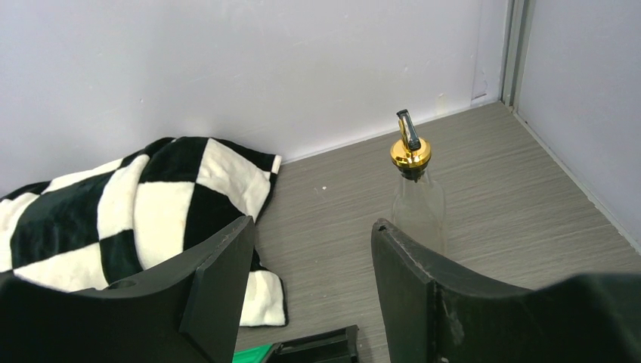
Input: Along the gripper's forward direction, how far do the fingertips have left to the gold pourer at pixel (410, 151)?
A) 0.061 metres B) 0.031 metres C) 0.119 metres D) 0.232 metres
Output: C
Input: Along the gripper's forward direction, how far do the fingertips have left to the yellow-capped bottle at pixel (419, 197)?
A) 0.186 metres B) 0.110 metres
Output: B
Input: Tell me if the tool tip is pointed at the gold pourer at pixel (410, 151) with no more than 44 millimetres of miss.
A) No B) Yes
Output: A
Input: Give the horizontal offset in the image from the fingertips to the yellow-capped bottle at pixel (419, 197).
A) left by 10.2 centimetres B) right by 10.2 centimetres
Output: B
